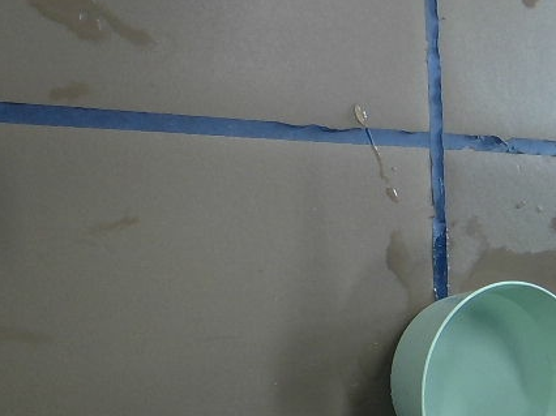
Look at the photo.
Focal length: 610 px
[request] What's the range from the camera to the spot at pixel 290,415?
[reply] 0.330 m
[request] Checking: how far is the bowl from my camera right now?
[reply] 0.324 m
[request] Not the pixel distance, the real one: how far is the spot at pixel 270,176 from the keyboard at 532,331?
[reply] I can't answer that: there isn't a keyboard in the photo.
